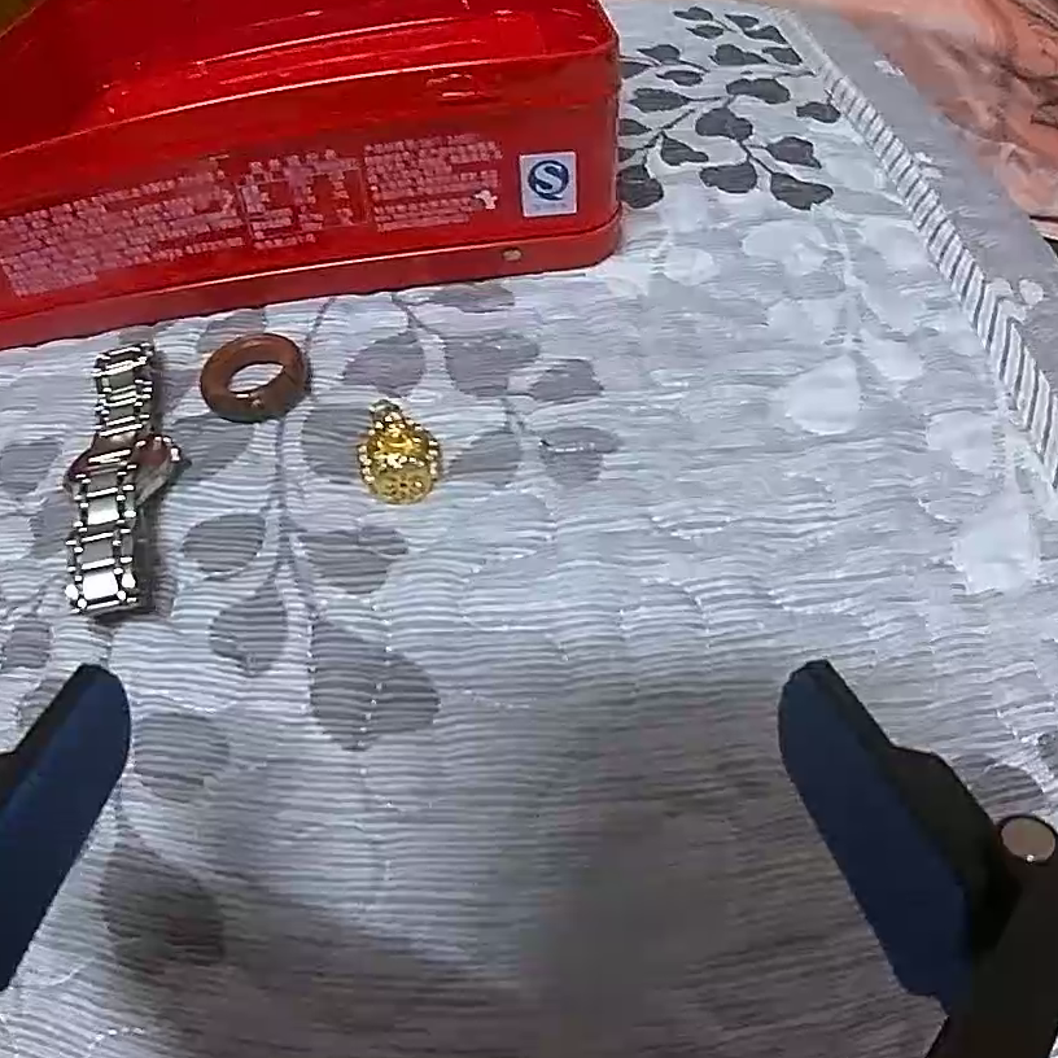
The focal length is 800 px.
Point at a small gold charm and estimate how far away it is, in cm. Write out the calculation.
Position in the image: (401, 453)
Edge pixels: (367, 488), (423, 426)
Size in pixels = sqrt((423 - 367)^2 + (488 - 426)^2) = 84 px
Actual size: about 2.0 cm
Distance = focal length * actual size / size in pixels = 800 * 2.0 / 84 = 19.0 cm
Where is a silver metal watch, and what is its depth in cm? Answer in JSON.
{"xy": [118, 488], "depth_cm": 17.7}
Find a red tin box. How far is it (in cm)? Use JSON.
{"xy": [248, 148], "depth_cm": 19.1}
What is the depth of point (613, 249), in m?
0.231
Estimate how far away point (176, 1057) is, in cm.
10.6
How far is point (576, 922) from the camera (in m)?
0.120
